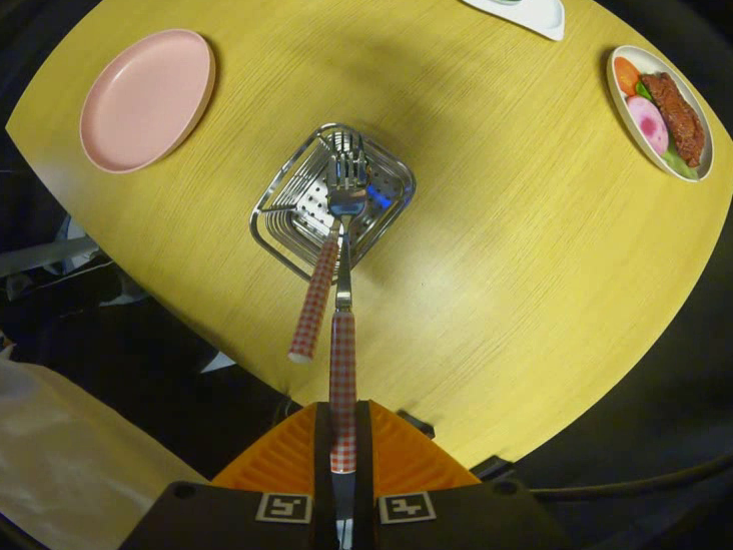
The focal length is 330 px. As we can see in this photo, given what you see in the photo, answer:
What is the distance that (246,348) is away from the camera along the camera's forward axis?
328 mm

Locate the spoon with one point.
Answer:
[314, 303]

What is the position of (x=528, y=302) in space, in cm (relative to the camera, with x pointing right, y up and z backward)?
(15.9, -3.0, -29.5)

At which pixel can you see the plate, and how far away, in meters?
(145, 100), 0.262 meters

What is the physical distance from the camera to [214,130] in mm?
275

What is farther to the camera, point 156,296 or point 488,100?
point 156,296

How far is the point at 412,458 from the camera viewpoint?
0.298 feet

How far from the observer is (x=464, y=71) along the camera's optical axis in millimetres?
244

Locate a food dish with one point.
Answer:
(661,111)

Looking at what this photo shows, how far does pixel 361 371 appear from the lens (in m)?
0.325

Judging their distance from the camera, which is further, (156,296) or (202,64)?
(156,296)

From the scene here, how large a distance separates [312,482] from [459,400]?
0.292 m

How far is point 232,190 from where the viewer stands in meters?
0.289

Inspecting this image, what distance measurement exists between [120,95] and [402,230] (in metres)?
0.395

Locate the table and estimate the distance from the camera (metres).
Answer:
[502,236], 0.281 metres

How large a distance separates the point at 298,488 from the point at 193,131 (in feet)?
1.157

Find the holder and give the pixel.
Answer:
(391, 181)

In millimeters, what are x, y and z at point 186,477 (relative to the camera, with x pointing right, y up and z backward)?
(-182, -239, -237)

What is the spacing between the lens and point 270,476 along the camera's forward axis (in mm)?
77

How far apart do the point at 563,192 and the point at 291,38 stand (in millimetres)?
323

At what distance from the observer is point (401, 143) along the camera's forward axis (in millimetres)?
268
